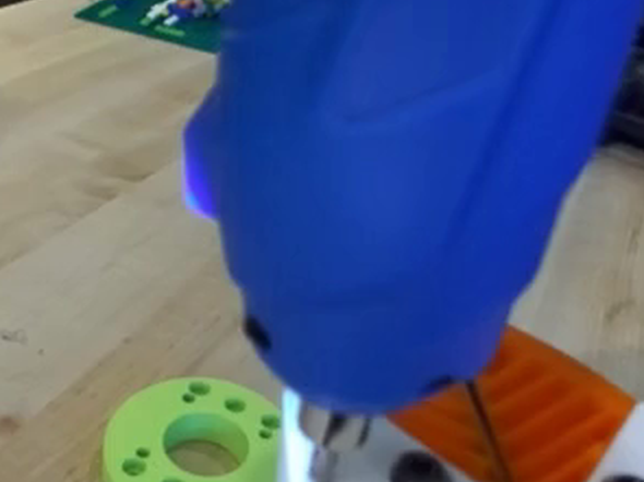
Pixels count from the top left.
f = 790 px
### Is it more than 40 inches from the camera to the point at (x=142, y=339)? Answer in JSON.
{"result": false}

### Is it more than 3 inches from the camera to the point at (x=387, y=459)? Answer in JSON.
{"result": true}

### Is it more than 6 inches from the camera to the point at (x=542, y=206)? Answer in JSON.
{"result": false}

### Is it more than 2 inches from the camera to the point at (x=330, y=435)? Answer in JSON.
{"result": true}

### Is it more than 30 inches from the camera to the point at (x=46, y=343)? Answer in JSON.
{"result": false}

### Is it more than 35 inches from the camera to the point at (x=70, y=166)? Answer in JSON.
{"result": false}

